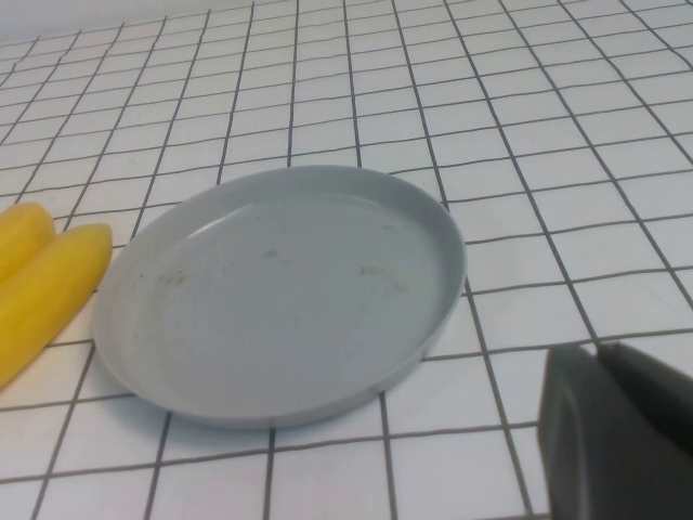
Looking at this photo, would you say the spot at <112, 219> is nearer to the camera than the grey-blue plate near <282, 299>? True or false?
False

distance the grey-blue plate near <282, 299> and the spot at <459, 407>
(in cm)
Roughly 11.6 cm in a straight line.

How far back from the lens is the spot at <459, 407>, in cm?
About 28.6 cm.

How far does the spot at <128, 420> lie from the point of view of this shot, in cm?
Estimated at 30.5 cm.

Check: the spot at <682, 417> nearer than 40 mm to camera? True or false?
False

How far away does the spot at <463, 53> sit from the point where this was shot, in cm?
The camera is 57.2 cm from the spot at <463, 53>.

